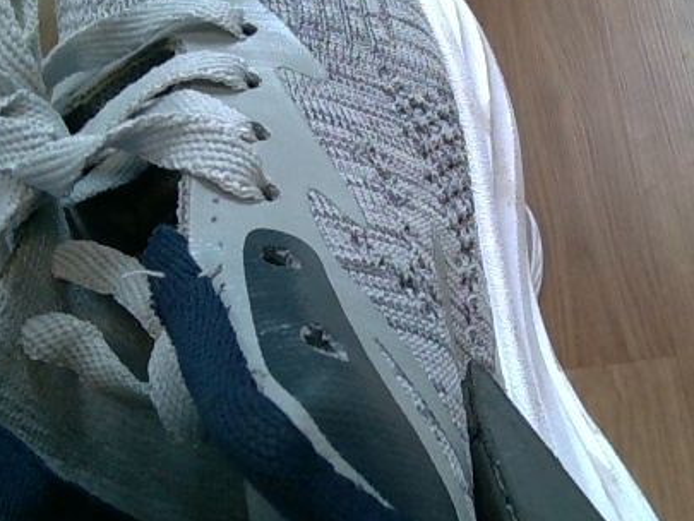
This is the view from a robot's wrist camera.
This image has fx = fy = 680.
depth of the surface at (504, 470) approximately 73 mm
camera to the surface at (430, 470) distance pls approximately 72 mm
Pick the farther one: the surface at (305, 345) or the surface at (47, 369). the surface at (47, 369)
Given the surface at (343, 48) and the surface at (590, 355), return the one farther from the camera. the surface at (590, 355)
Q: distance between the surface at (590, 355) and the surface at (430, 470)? approximately 539 mm
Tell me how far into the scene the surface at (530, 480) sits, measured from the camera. approximately 72 mm
